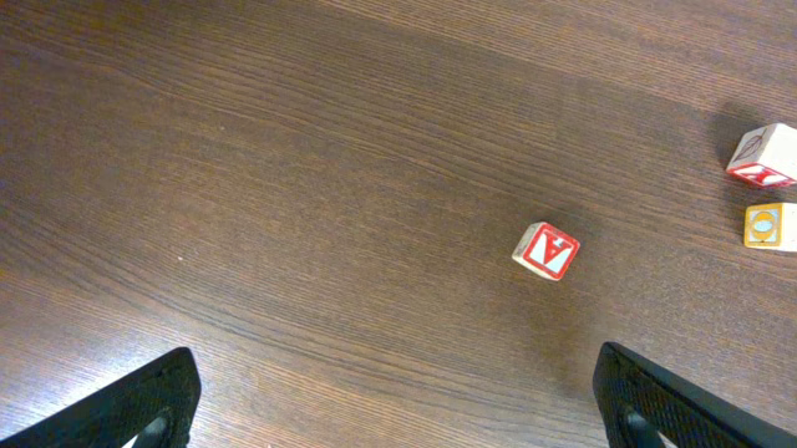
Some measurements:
Relative to the gripper, is the yellow-marked cube on the left?
Options: No | Yes
No
Looking down the gripper's axis, how far ahead of the tips is the yellow-marked cube?
Options: 8.3 cm | 17.6 cm
17.6 cm
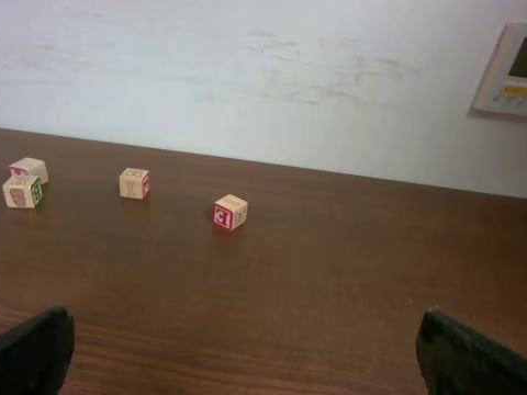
Relative to the gripper, is the block seen at (23,185) on the left?
Options: Yes | No
Yes
Looking down the gripper's axis, how far ahead of the tips is the block seen at (23,185)?
Options: 120.5 cm | 31.0 cm | 61.1 cm | 15.7 cm
31.0 cm
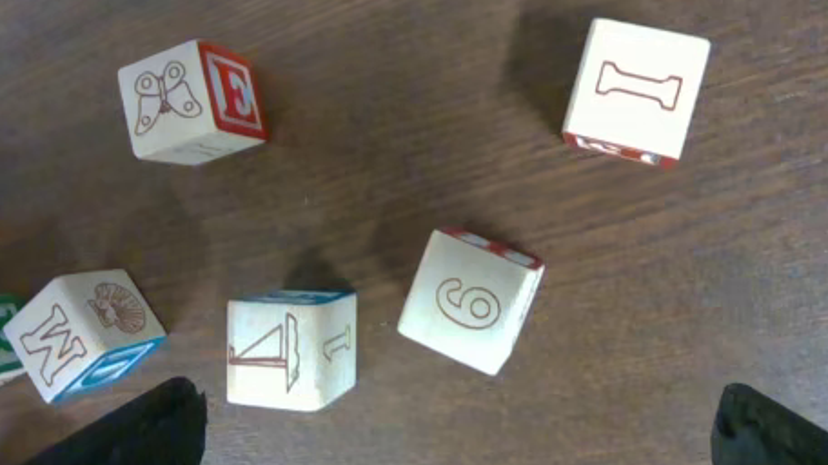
Relative to the gripper, is the sketch cube seen at (84,333) on the left?
Options: Yes | No
Yes
Looking down the gripper's axis, how far ahead of the tips is the pale cube seen at (193,108)?
Options: 5.1 cm | 10.2 cm | 2.6 cm
10.2 cm
